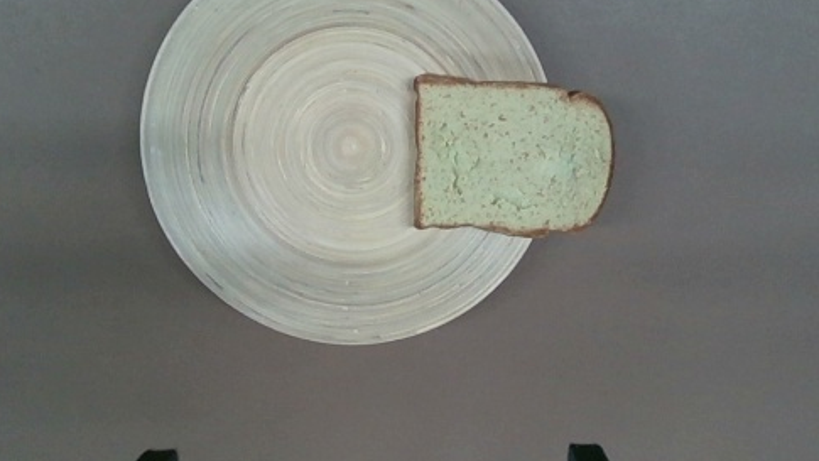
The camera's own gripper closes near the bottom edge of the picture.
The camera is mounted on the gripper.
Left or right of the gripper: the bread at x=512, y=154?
Right
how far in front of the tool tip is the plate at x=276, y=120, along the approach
13.6 inches
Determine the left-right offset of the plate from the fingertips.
3.9 inches to the left
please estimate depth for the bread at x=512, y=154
18.5 inches
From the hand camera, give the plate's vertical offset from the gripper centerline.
4.0 inches up
